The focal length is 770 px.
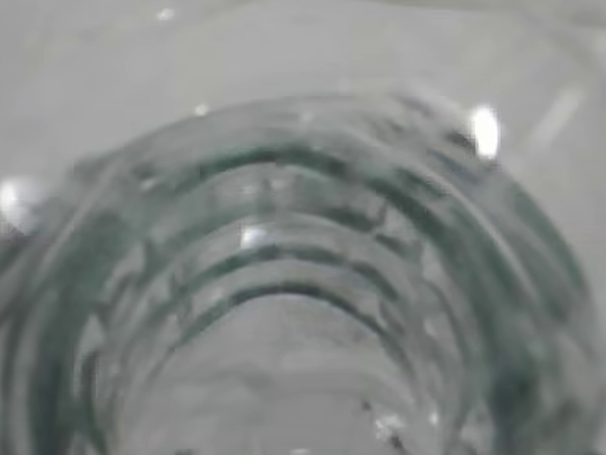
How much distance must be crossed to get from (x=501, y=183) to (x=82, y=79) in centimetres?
23.0

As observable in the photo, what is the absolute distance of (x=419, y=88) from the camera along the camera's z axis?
1.349ft

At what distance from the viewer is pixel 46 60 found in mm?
433

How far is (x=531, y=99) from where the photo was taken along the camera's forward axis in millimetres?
398

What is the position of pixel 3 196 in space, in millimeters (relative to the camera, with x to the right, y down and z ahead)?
(-134, -14, 343)

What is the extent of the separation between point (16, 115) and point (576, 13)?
33.0 cm

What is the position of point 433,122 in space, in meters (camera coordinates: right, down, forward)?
(0.065, -0.053, 0.385)

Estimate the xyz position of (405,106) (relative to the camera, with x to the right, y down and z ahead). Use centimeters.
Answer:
(5.3, -6.3, 39.7)

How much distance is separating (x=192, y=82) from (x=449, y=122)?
0.140 m

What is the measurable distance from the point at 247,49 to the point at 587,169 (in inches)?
7.94

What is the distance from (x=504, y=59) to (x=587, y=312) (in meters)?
0.191

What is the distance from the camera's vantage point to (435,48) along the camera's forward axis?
444mm

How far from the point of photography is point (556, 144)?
0.367 m

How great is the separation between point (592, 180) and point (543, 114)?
56 mm

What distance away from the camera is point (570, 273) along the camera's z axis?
30.0cm

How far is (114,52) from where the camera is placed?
1.446 ft

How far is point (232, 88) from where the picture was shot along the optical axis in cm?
41.5

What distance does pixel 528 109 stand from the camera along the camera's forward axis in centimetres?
39.1
